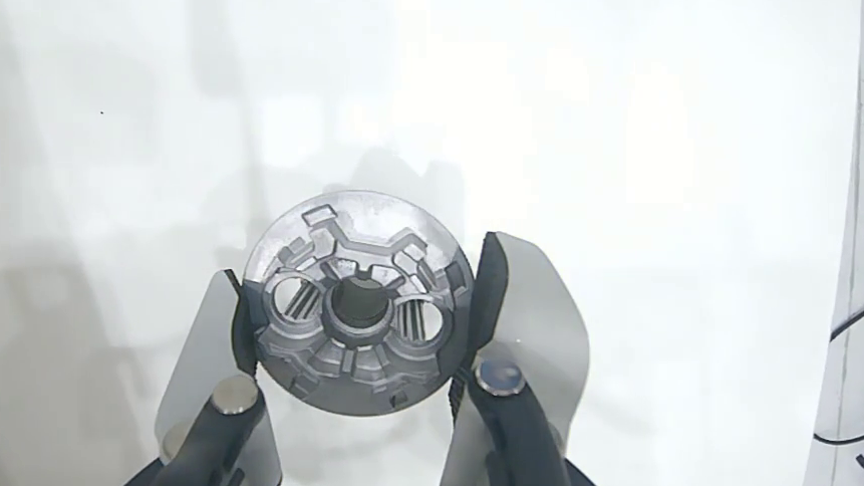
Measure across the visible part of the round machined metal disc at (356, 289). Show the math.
Actual size: about 5.5 cm
Edges: (343, 413), (368, 192)
Size in the image = sqrt((368 - 343)^2 + (413 - 192)^2) = 222 px
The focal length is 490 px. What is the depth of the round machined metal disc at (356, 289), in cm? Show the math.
Distance = focal length * actual size / size in the image = 490 * 5.5 / 222 = 12.1 cm
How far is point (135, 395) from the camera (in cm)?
20.7
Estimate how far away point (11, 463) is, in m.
0.222
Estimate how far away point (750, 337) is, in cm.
17.9
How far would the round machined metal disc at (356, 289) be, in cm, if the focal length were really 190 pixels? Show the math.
Distance = focal length * actual size / size in the image = 190 * 5.5 / 222 = 4.7 cm
